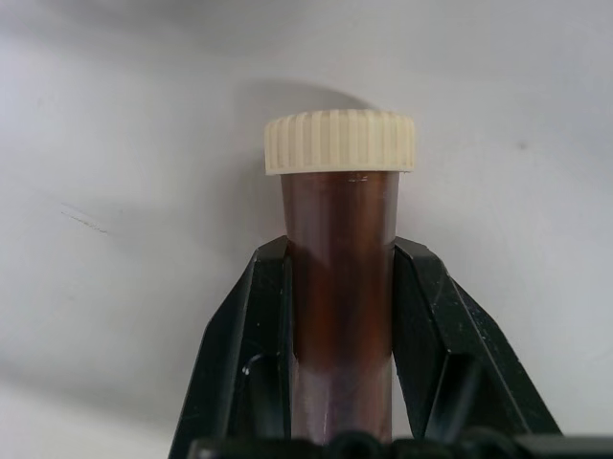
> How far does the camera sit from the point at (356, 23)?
10 cm
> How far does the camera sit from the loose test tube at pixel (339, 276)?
8 cm
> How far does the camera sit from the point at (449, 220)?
10 cm
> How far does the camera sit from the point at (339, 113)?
7 cm
